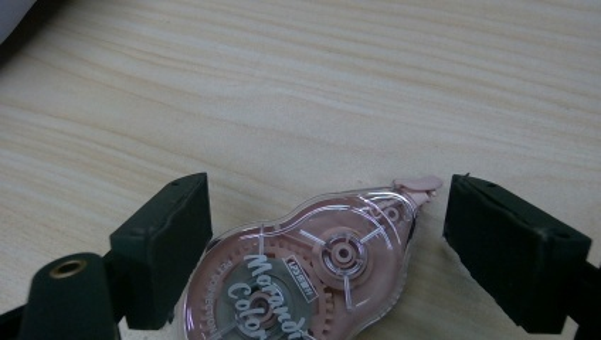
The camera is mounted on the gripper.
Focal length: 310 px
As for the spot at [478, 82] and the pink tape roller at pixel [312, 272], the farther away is the spot at [478, 82].
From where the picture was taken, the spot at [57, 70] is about 14 cm away.
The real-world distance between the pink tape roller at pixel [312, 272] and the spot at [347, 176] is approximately 4 cm.
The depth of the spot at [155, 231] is 6 cm.
